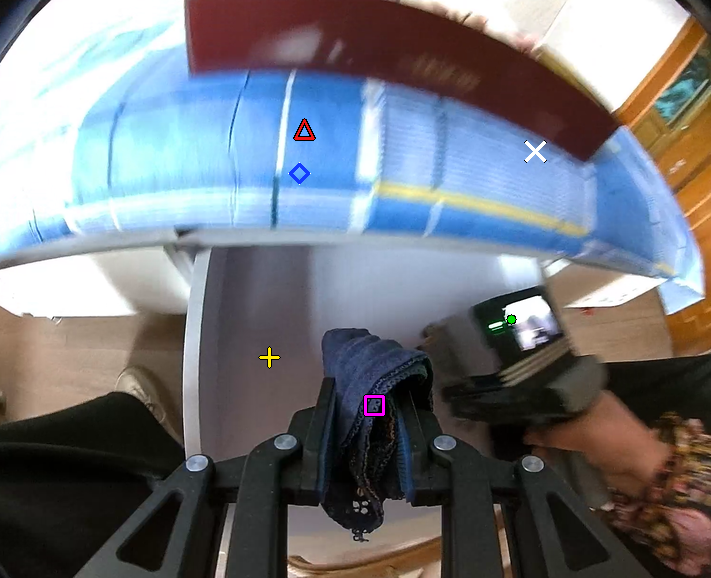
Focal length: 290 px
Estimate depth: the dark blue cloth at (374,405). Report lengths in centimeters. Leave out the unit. 8.9
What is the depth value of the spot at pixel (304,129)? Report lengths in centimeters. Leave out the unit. 13.2
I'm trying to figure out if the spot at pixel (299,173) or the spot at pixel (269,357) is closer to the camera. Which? spot at pixel (299,173)
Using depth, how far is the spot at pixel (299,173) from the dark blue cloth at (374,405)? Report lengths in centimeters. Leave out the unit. 11.5
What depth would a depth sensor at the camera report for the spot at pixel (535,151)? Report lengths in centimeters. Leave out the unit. 14.7
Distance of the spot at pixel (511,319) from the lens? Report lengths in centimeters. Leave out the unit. 23.3
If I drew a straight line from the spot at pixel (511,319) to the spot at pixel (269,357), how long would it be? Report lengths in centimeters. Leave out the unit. 27.4
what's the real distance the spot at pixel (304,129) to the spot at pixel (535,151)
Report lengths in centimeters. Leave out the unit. 14.2
